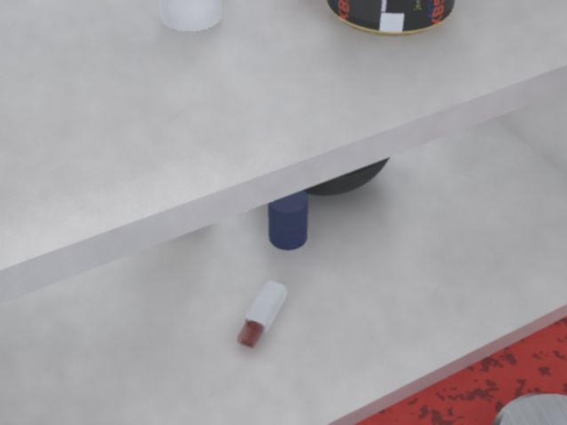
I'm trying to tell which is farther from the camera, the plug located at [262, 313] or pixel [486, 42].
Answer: The plug located at [262, 313].
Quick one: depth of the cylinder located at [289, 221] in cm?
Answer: Around 57.0 cm.
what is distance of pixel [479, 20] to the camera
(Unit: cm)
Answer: Around 40.6 cm.
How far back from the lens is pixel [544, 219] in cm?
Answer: Around 61.4 cm.
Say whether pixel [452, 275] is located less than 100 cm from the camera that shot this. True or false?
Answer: True.
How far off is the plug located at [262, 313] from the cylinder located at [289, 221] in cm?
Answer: Around 7.5 cm.
